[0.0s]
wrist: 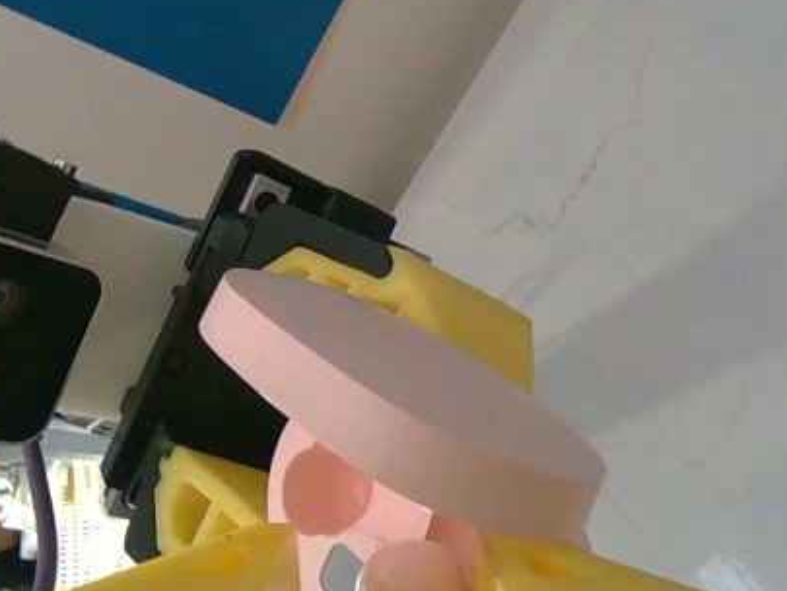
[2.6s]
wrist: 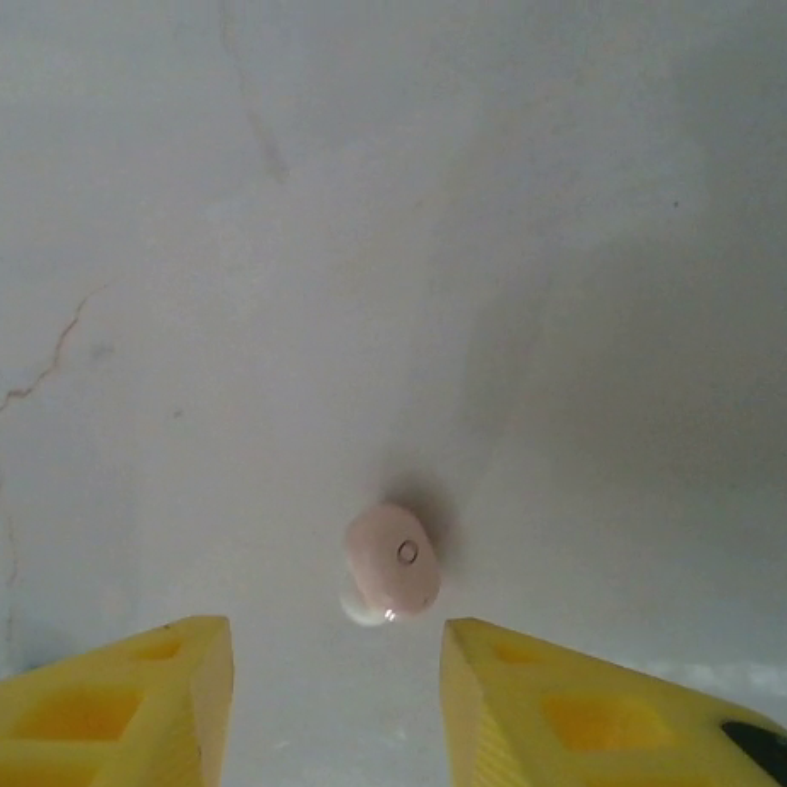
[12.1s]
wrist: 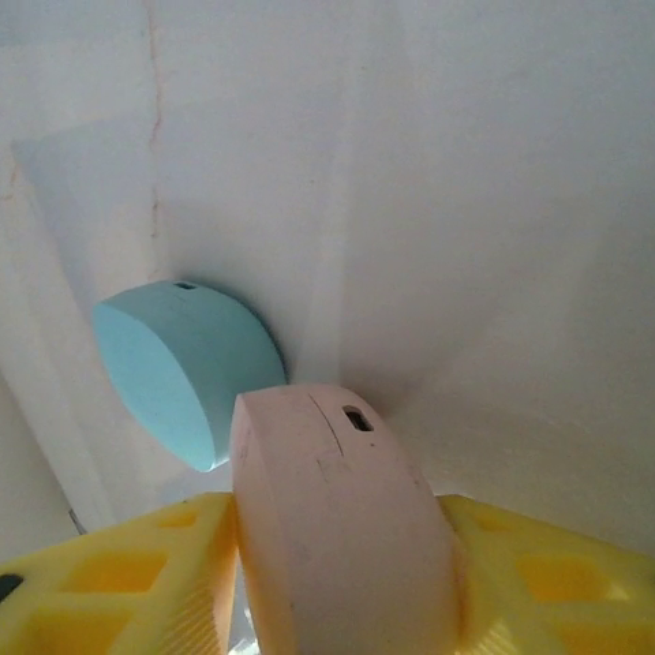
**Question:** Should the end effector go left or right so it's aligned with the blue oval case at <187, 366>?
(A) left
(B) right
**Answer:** (A)

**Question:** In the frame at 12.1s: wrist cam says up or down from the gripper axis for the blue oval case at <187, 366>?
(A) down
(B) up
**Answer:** (B)

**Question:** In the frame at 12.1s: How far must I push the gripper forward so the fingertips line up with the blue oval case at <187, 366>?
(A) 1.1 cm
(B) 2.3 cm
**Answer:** (B)

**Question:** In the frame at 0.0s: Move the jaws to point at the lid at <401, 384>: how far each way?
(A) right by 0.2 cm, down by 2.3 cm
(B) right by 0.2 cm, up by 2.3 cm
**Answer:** (B)

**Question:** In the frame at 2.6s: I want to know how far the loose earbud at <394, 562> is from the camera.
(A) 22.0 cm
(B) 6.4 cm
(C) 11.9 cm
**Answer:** (C)

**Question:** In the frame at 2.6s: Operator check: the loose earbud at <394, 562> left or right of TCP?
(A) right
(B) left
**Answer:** (A)

